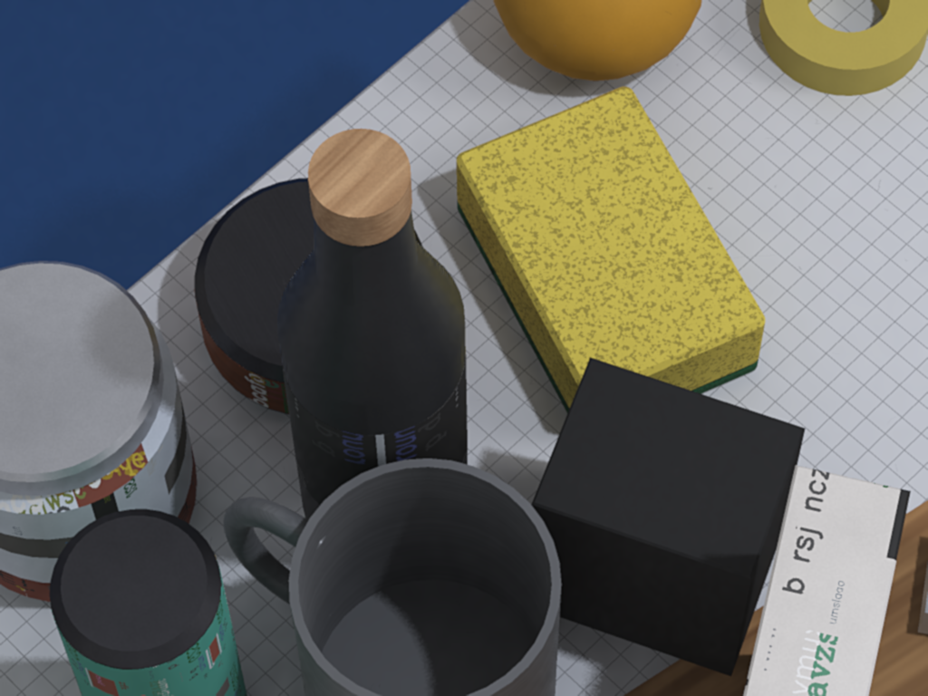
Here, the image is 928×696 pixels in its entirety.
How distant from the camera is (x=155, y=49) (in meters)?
2.015

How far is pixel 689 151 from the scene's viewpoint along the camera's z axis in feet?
3.703

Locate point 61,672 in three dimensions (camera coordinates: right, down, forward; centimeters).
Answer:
(-14.1, 11.4, 103.6)

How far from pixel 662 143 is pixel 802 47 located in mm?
79

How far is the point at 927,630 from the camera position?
1035 mm

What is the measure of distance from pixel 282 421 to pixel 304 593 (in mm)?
125

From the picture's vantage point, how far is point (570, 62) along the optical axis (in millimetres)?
1104

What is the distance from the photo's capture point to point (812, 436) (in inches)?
42.29

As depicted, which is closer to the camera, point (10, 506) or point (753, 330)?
point (10, 506)

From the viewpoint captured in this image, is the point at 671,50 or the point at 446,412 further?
the point at 671,50

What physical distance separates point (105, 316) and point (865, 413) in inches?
11.22

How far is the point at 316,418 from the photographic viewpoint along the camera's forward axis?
3.123 ft

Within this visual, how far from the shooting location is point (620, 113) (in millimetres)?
1092

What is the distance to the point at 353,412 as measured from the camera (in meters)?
0.935

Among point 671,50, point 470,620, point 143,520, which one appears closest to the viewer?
point 143,520

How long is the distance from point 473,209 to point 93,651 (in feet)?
0.873

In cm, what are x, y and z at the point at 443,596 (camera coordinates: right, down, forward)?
(-0.7, 8.8, 104.2)
